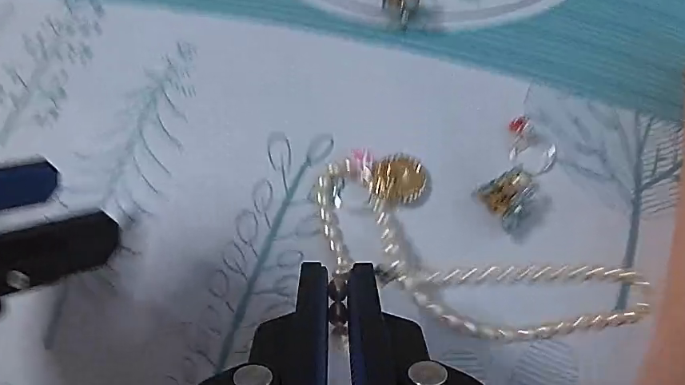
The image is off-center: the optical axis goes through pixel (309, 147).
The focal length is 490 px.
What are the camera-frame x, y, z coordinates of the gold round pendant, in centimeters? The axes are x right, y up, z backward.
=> (2.5, -0.7, -18.2)
